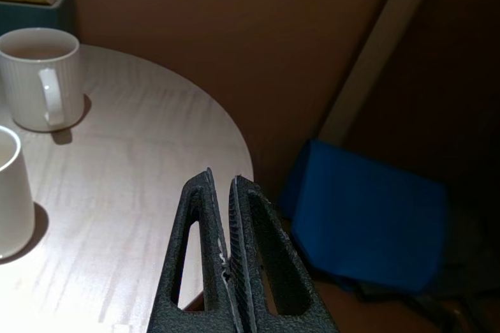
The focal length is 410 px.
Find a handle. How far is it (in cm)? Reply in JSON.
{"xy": [55, 117], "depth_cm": 47.2}
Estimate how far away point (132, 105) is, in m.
0.582
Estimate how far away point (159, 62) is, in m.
0.760
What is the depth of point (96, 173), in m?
0.469
